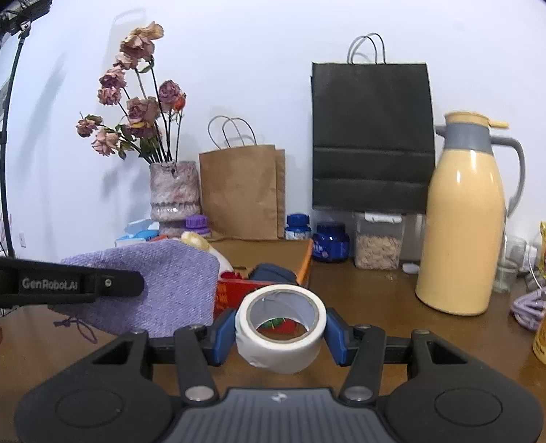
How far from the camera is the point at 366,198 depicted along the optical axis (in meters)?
0.51

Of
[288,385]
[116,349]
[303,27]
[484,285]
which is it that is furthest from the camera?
[303,27]

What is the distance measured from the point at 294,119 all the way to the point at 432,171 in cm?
34.6

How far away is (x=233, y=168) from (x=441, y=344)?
1.947ft

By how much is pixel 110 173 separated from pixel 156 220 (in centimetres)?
36.8

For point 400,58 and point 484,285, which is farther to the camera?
point 400,58

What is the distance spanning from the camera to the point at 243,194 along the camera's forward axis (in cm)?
61.7

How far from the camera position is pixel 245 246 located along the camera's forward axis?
0.55 meters

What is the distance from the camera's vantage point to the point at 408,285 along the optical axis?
17.85 inches

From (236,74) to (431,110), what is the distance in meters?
0.49

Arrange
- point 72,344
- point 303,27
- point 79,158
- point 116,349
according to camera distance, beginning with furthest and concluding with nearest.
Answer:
point 79,158, point 303,27, point 72,344, point 116,349

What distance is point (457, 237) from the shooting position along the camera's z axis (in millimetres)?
323

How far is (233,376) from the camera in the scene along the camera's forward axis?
0.783 feet

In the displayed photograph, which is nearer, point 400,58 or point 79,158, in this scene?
point 400,58

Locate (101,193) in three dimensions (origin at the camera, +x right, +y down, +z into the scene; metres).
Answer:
(-0.616, -0.115, 0.833)

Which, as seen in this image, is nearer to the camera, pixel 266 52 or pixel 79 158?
pixel 266 52

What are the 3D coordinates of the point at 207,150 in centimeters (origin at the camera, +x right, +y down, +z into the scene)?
(-17.8, -19.6, 70.5)

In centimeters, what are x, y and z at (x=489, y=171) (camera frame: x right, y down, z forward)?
(31.3, -8.4, 29.6)

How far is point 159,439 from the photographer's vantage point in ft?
0.12

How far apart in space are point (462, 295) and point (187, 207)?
60.3 centimetres

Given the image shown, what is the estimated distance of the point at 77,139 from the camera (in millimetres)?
830

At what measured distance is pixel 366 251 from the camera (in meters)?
0.54

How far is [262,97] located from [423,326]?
61.8 centimetres
